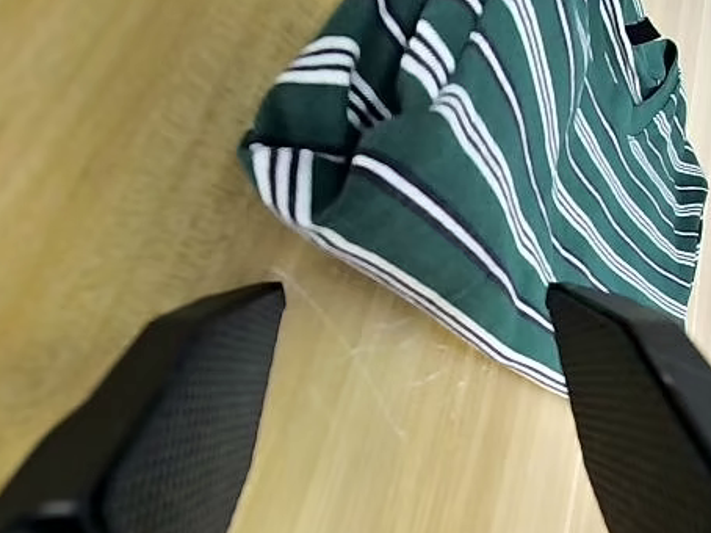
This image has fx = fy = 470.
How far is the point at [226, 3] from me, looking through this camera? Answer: Roughly 106 mm.
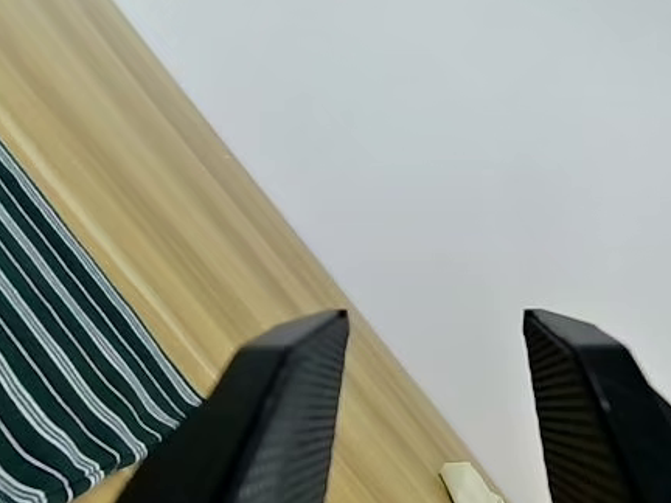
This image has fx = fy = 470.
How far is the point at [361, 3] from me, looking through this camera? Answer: Roughly 666 mm.
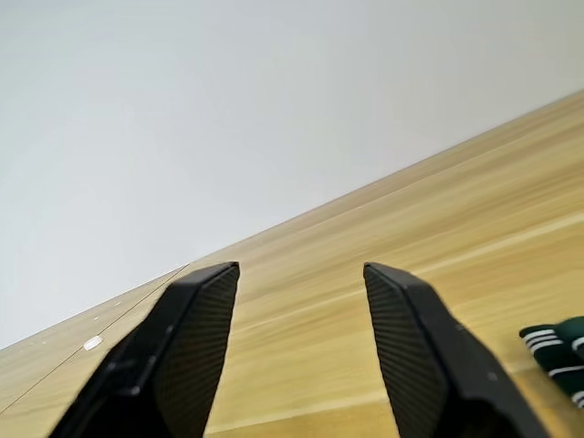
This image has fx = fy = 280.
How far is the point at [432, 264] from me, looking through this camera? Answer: Roughly 252 mm.
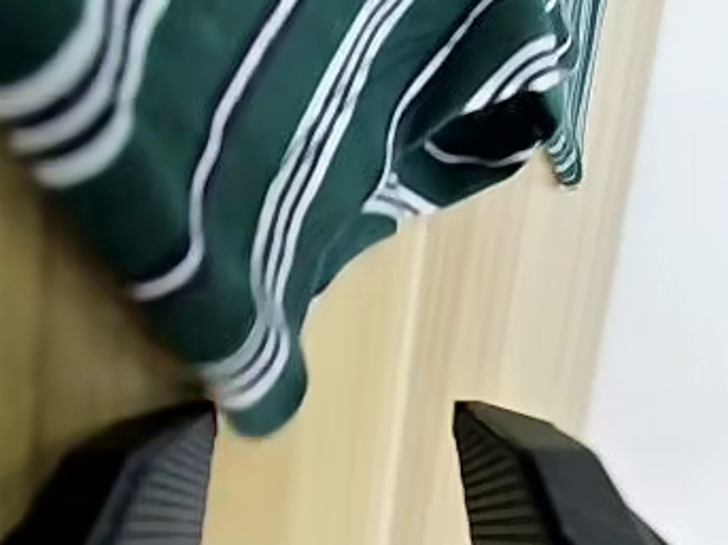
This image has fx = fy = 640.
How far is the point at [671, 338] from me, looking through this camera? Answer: Roughly 613 mm.
